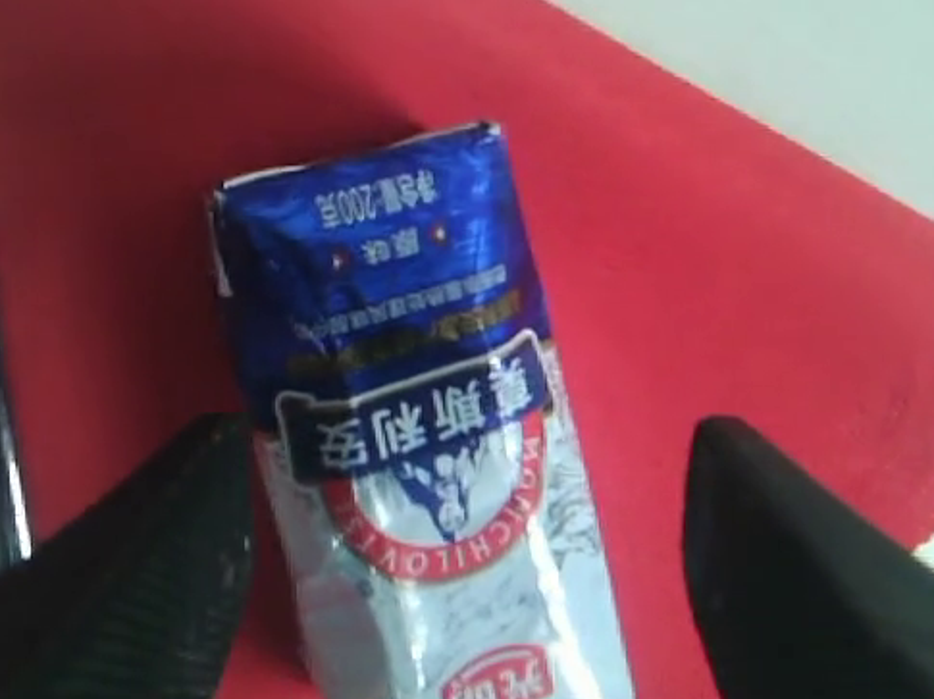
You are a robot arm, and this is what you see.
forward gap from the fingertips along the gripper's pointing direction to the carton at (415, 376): 2.0 cm
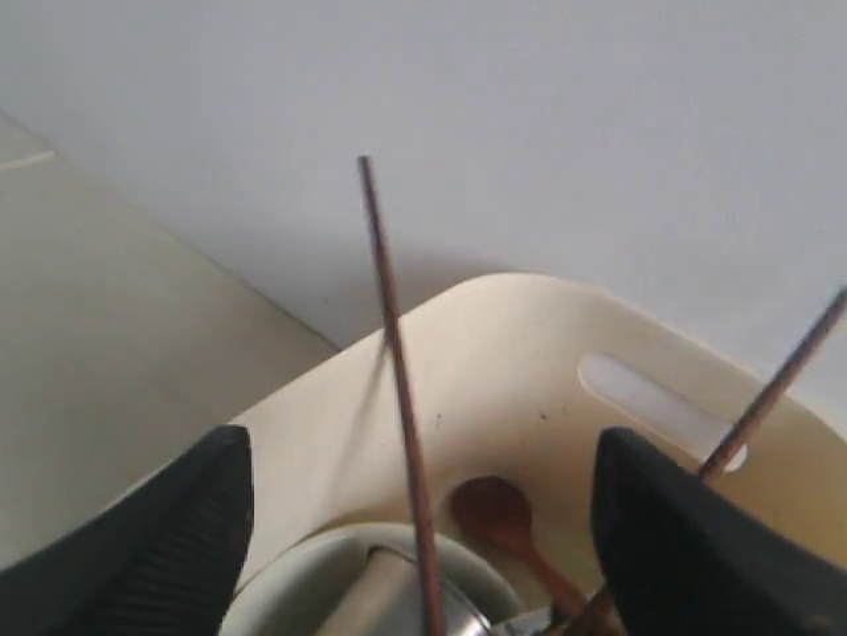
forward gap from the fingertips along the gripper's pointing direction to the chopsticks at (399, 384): 14.8 cm
